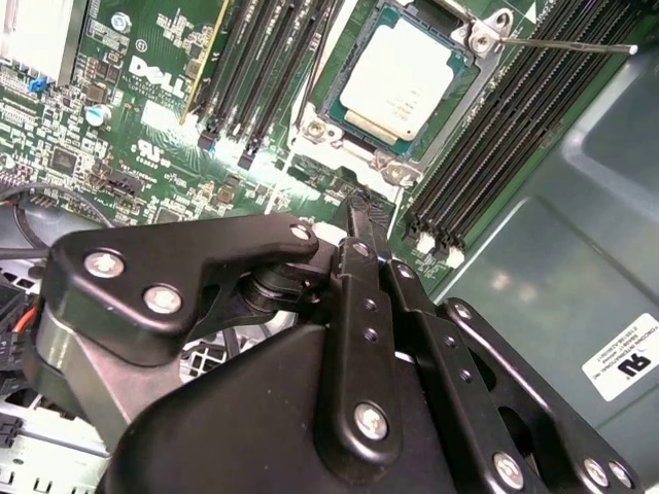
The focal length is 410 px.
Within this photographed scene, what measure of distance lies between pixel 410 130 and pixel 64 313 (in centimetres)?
16.9

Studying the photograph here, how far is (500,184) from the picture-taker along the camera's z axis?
0.720ft

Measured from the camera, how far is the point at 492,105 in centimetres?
19.9

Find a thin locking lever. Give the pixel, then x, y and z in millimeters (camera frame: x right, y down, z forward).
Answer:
(566, 46), at (84, -70, 142)

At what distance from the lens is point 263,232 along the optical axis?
0.105 m

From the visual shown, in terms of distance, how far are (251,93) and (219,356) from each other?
0.155 meters

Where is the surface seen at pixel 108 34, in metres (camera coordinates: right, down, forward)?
(-0.099, -0.095, 0.181)

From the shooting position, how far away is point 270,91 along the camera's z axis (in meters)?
0.192

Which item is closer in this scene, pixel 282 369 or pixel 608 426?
pixel 282 369

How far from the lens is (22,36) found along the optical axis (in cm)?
17.4

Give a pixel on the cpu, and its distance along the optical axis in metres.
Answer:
[393, 90], 0.188 metres

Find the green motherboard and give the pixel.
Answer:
[155, 124]

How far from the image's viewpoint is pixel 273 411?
6.5 cm

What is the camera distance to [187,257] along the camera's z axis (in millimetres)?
82

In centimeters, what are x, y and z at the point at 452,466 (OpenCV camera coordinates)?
(2.1, 3.8, 7.0)

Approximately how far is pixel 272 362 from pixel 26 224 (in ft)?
0.728

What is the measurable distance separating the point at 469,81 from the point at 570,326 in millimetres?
119

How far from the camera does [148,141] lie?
20.6 cm

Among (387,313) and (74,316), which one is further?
(387,313)

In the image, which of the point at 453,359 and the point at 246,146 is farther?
the point at 246,146
